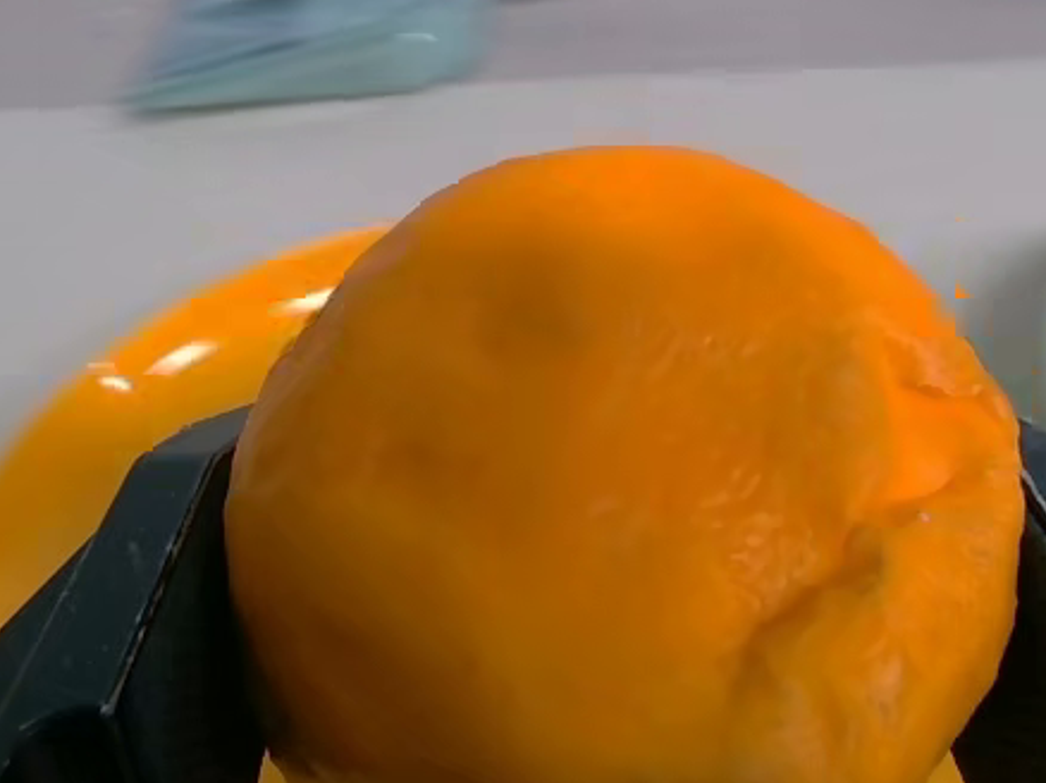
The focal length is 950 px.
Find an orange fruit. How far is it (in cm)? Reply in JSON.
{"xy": [629, 528], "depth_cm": 5.8}
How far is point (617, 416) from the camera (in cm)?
6.1
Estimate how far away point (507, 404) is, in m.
0.062
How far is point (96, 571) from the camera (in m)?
0.065
